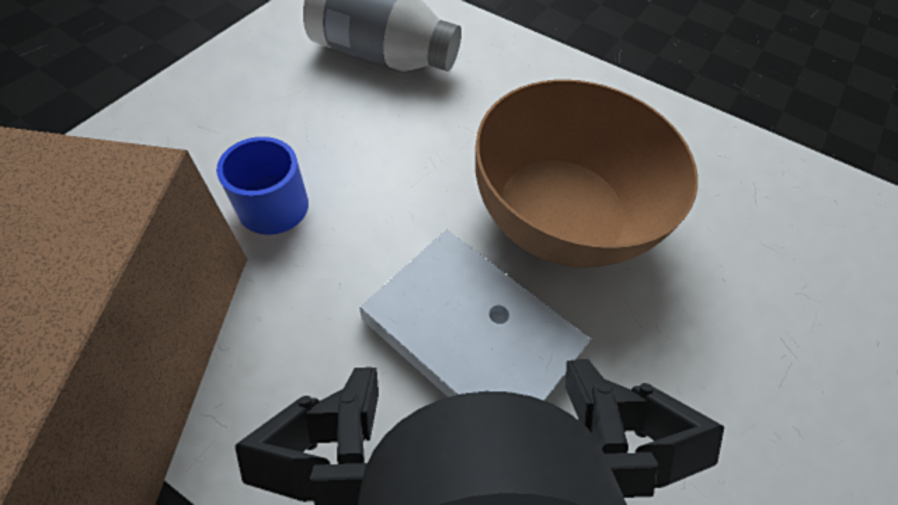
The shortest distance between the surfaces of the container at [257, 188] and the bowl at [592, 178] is 0.09 meters.
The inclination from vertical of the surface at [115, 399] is 0 deg.
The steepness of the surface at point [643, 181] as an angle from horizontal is 58 deg.
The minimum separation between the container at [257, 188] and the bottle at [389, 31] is 0.11 meters.
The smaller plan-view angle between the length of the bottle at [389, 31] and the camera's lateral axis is 21 deg.
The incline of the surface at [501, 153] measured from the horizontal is 57 deg.
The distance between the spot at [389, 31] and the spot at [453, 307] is 0.19 meters.
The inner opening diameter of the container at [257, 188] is 0.03 meters.
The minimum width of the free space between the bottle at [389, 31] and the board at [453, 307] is 0.13 meters.
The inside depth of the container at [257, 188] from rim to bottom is 0.03 meters.
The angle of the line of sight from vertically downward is 32 deg.
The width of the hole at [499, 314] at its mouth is 0.01 meters.
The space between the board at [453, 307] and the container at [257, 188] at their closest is 0.07 meters.
